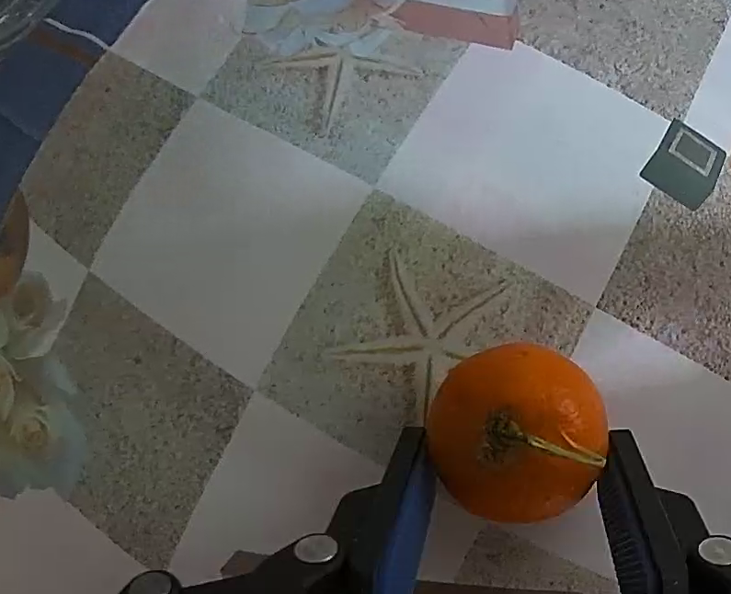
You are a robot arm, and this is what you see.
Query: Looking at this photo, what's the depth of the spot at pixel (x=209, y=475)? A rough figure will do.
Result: 14 cm
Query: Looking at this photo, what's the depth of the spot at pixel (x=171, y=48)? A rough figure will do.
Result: 17 cm
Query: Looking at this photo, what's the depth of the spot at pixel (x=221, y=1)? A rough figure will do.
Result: 17 cm
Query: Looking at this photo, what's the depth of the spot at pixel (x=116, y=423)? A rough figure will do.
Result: 15 cm
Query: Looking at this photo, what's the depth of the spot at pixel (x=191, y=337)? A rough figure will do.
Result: 15 cm
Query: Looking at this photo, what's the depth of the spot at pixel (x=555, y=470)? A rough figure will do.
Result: 9 cm
